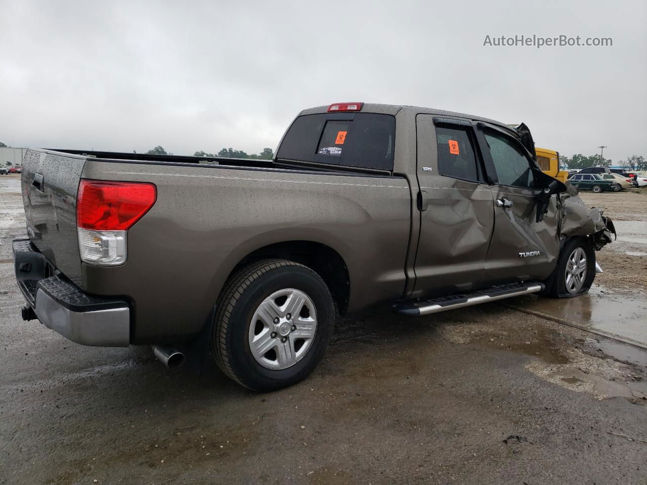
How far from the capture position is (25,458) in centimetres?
264

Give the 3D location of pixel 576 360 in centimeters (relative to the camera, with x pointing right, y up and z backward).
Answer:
(195, -91, -413)

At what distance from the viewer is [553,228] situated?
5.26 metres

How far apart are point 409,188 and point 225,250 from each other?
1.53 meters

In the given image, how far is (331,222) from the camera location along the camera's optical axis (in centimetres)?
344

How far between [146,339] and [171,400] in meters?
0.58

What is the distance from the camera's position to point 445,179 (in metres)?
4.14

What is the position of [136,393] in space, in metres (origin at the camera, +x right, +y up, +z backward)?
(-1.18, -0.95, -3.39)

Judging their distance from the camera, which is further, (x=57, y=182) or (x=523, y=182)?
(x=523, y=182)

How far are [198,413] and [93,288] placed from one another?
0.97 meters

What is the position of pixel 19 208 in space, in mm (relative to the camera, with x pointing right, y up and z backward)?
(-8443, 935, -14938)

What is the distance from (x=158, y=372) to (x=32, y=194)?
4.88ft

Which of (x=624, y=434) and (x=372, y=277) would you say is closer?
(x=624, y=434)

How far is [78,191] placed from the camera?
272 centimetres

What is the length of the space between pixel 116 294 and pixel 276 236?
3.14 ft

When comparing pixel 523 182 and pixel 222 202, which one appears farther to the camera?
pixel 523 182

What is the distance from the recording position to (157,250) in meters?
2.80

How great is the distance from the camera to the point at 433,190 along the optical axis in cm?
404

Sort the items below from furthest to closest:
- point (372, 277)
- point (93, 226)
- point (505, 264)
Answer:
point (505, 264) → point (372, 277) → point (93, 226)

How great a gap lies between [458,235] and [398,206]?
709 mm

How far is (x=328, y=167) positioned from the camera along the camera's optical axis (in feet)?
14.8

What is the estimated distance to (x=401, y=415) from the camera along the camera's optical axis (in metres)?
3.17

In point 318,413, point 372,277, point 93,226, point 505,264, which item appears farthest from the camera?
point 505,264
